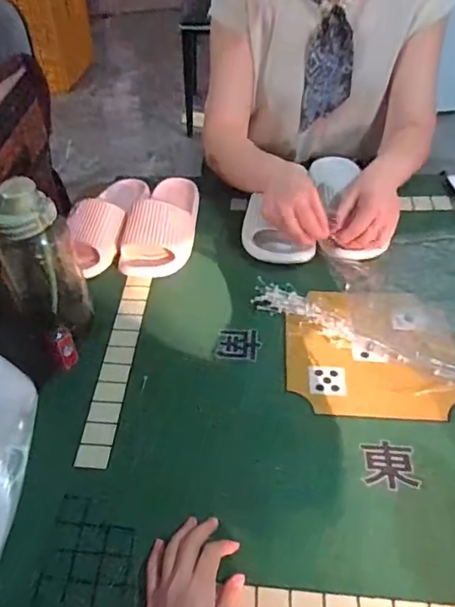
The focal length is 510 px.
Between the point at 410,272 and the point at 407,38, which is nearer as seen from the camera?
the point at 410,272

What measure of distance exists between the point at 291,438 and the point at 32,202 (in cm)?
41.7

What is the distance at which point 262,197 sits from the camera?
2.774 feet

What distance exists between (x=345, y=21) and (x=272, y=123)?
201 mm

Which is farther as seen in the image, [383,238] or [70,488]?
[383,238]

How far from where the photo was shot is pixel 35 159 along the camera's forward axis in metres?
0.863

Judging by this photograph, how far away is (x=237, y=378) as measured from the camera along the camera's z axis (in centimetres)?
66.7

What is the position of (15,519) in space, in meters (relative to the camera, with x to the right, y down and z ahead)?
(-0.225, 0.230, 0.508)

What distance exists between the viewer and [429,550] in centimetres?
51.8

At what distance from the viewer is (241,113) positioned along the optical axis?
105.6 centimetres

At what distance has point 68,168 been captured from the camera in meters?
2.505

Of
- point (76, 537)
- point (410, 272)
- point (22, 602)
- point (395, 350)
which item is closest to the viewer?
point (22, 602)

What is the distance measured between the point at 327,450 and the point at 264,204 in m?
0.420

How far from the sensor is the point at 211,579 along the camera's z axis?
444mm

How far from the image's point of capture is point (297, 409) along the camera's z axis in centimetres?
63.3

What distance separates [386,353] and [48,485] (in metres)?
0.459

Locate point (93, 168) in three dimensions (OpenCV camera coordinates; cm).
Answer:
(-64.5, -63.1, 245.7)

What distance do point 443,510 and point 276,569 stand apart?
188mm

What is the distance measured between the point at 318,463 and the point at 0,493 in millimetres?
350

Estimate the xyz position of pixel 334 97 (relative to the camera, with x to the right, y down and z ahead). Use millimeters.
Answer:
(196, -379, 1019)

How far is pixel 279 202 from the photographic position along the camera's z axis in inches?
31.65

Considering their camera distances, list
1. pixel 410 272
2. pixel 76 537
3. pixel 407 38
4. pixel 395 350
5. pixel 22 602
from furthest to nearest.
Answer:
1. pixel 407 38
2. pixel 410 272
3. pixel 395 350
4. pixel 76 537
5. pixel 22 602
